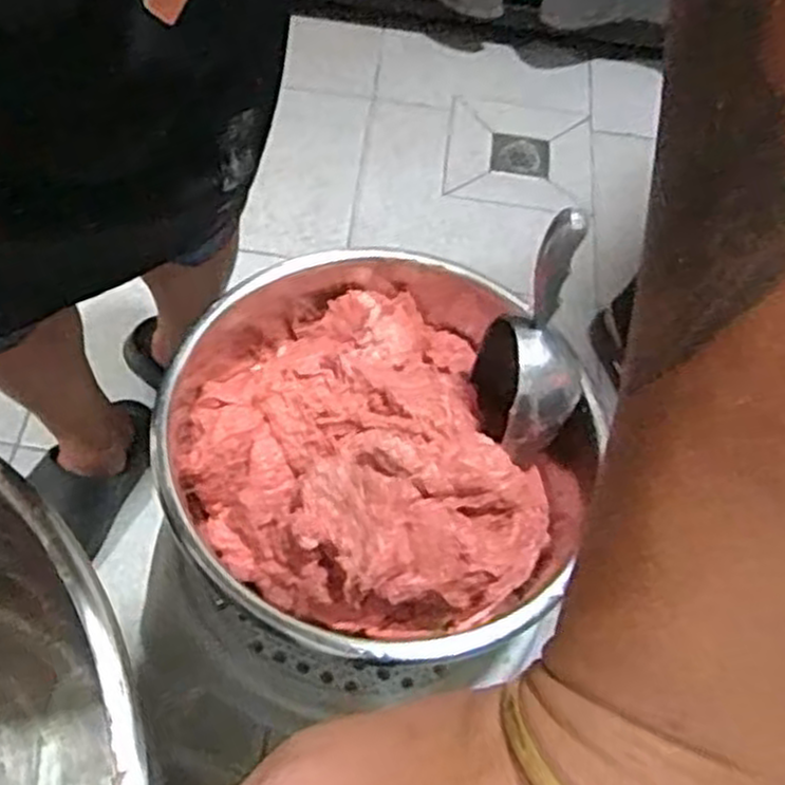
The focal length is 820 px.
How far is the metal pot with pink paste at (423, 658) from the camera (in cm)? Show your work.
Endpoints: (361, 249), (361, 709)
Real size ≈ 30.0 cm
Size in the image = 709 − 249 = 460 px
Distance from the camera = focal length × real size / size in the image = 820 × 30.0 / 460 = 53.5 cm
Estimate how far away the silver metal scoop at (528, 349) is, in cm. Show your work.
Endpoints: (553, 218), (545, 448)
Real size ≈ 13.3 cm
Size in the image = √((553 − 545)² + (448 − 218)²) = 230 px
Distance from the camera = focal length × real size / size in the image = 820 × 13.3 / 230 = 47.4 cm
